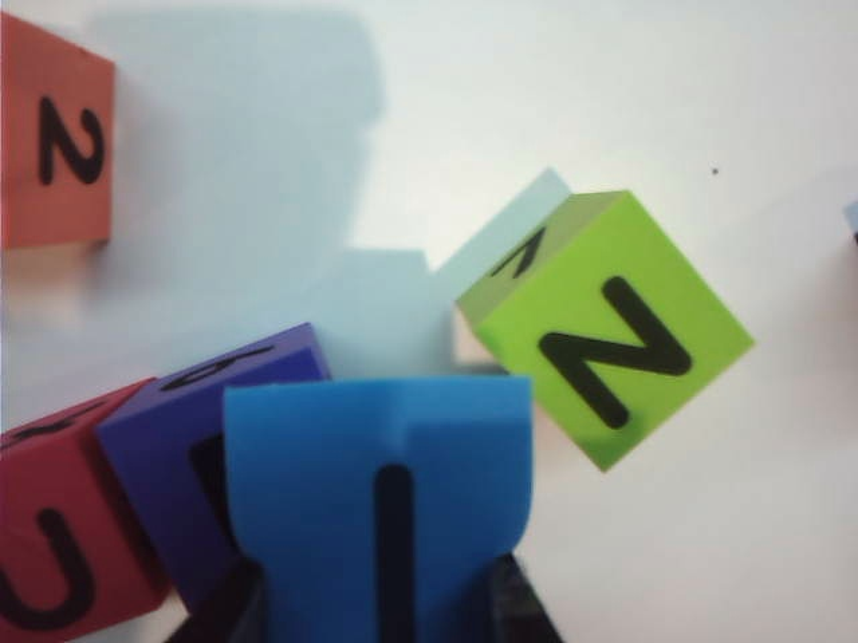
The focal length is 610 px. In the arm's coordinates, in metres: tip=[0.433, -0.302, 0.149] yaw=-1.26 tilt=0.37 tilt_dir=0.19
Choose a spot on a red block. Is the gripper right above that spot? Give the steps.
Red block: at (82, 572)
Spot straight below the gripper: (381, 559)
Offset right in the picture ≈ -0.076 m
Offset up in the picture ≈ -0.034 m
Picture right, in the arm's axes = (cos(yaw), sin(yaw)) = (cos(-1.26), sin(-1.26)) = (0.306, -0.952)
Picture up, in the arm's axes = (-sin(yaw), cos(yaw)) = (0.952, 0.306)
Move = offset right × picture right + offset up × picture up = -0.076 × (0.306, -0.952) + (-0.034) × (0.952, 0.306) = (-0.056, 0.062) m
Target = tip + move = (0.433, -0.302) + (-0.056, 0.062) = (0.377, -0.240) m
Distance to move = √((-0.056)² + 0.062²) = 0.084 m
Lined up (within 0.02 m)? 0.084 ≥ 0.02, so no
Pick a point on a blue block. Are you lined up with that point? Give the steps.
Blue block: at (380, 494)
Spot straight below the gripper: (381, 559)
Offset right in the picture ≈ 0.000 m
Offset up in the picture ≈ 0.009 m
Picture right, in the arm's axes = (cos(yaw), sin(yaw)) = (cos(-1.26), sin(-1.26)) = (0.306, -0.952)
Picture up, in the arm's axes = (-sin(yaw), cos(yaw)) = (0.952, 0.306)
Move = offset right × picture right + offset up × picture up = 0.000 × (0.306, -0.952) + 0.009 × (0.952, 0.306) = (0.009, 0.003) m
Target = tip + move = (0.433, -0.302) + (0.009, 0.003) = (0.442, -0.299) m
Distance to move = √(0.009² + 0.003²) = 0.009 m
Lined up (within 0.02 m)? 0.009 < 0.02, so yes
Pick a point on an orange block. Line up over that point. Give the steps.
Orange block: at (58, 86)
Spot straight below the gripper: (381, 559)
Offset right in the picture ≈ -0.083 m
Offset up in the picture ≈ 0.084 m
Picture right, in the arm's axes = (cos(yaw), sin(yaw)) = (cos(-1.26), sin(-1.26)) = (0.306, -0.952)
Picture up, in the arm's axes = (-sin(yaw), cos(yaw)) = (0.952, 0.306)
Move = offset right × picture right + offset up × picture up = -0.083 × (0.306, -0.952) + 0.084 × (0.952, 0.306) = (0.055, 0.105) m
Target = tip + move = (0.433, -0.302) + (0.055, 0.105) = (0.488, -0.197) m
Distance to move = √(0.055² + 0.105²) = 0.119 m
Already lined up (within 0.02 m)? 0.119 ≥ 0.02, so no
